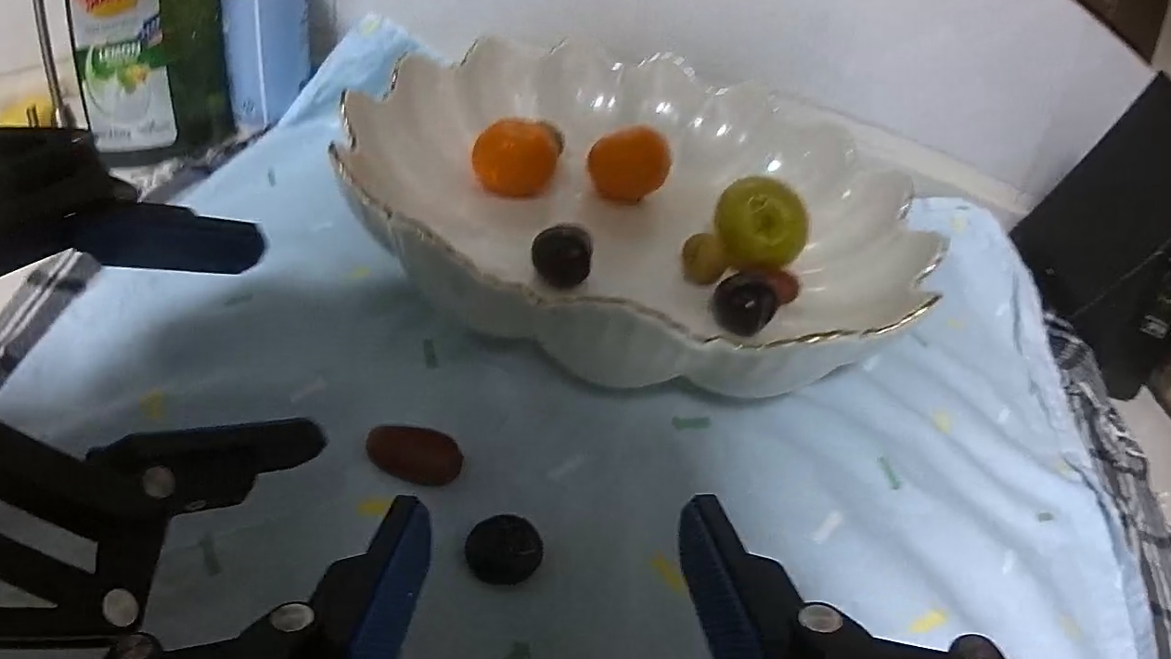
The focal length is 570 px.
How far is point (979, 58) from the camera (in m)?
0.307
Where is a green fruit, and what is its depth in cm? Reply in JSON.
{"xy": [760, 217], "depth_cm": 25.1}
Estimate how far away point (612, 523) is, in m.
0.177
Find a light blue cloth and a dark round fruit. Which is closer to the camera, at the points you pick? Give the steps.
Light blue cloth: at (925, 490), depth ≈ 19.8 cm
Dark round fruit: at (502, 549), depth ≈ 15.7 cm
Depths: 15.7 < 19.8
Closer: dark round fruit
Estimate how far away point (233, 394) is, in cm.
18.9
